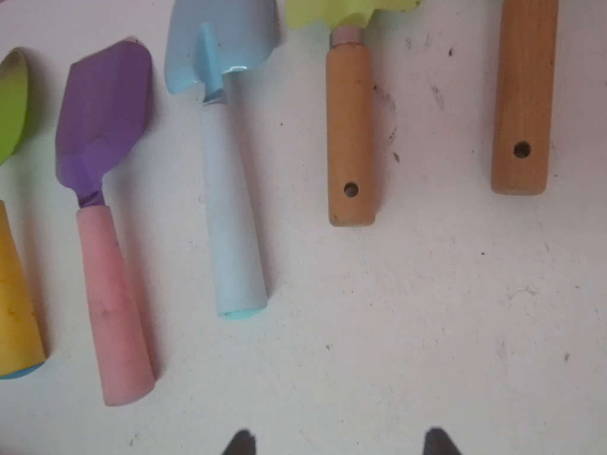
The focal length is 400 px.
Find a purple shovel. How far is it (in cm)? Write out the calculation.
Position in the image: (109, 77)
Endpoints: (103, 50), (106, 404)
Apparent span = √((106 - 103)² + (404 - 50)²) = 354 px
True span ≈ 19.5 cm
Distance = focal length · true span / apparent span = 400 · 19.5 / 354 = 22.0 cm
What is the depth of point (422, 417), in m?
0.186
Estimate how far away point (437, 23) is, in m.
0.200
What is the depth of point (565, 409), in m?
0.170
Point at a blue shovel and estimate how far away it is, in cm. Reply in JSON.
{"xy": [223, 18], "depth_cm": 21.3}
